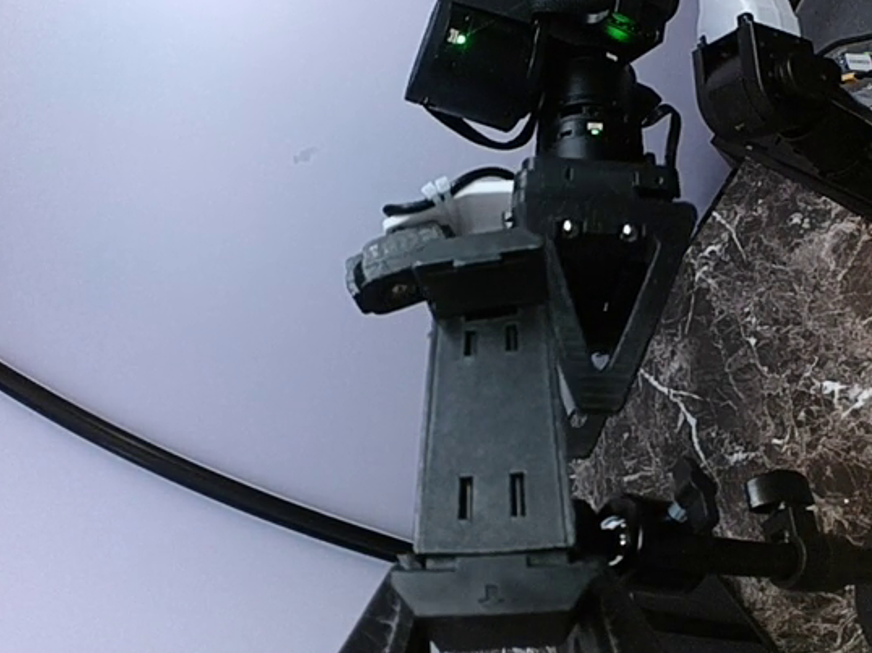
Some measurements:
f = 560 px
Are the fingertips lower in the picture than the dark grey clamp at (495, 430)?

Yes.

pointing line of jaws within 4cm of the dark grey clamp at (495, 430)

Yes.

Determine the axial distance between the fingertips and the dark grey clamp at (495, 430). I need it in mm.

18mm.

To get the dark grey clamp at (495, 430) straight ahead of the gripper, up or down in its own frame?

Up.

